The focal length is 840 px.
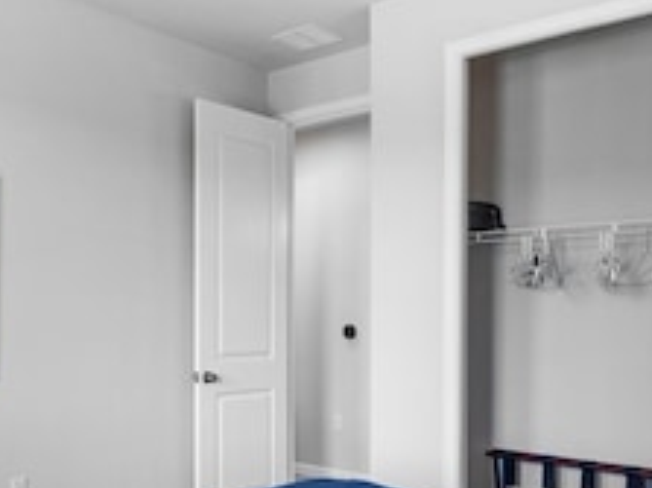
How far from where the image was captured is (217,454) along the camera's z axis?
4.06 m

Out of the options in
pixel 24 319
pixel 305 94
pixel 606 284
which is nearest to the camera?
pixel 24 319

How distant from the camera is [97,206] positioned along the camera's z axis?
370 cm

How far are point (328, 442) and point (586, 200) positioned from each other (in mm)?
2586

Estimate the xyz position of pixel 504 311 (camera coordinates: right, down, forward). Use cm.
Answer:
(81, 34, 427)

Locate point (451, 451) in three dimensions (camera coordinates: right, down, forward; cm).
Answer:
(48, 84, 350)

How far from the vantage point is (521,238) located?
4162 mm

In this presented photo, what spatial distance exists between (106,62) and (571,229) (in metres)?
2.20

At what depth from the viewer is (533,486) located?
400cm

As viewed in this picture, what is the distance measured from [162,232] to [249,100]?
3.39 ft

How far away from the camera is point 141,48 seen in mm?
4000

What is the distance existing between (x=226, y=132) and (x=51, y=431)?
1.70 m

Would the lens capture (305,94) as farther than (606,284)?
Yes

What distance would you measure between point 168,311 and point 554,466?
1.88 metres

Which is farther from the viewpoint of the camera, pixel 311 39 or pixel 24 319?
pixel 311 39

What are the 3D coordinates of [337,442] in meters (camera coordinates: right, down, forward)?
(0.06, 1.37, 5.81)

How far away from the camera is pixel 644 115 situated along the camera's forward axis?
4031mm

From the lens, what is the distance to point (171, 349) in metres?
3.99

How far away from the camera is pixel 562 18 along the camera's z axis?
11.4 feet

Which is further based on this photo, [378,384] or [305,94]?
[305,94]

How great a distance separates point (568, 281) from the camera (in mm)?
4091

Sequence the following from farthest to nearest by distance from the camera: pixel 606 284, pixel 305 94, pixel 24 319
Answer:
pixel 305 94 > pixel 606 284 > pixel 24 319

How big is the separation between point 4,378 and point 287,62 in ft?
7.76
